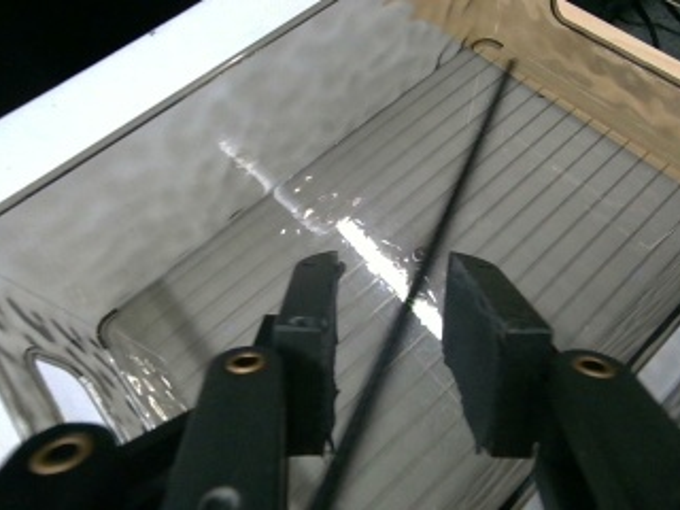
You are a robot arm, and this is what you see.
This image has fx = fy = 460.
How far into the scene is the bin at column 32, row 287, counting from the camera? 17cm
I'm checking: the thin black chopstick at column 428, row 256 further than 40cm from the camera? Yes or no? no
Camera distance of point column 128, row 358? 20cm
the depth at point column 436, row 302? 19cm
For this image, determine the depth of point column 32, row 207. 15cm
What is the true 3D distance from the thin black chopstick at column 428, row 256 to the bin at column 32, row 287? 15cm
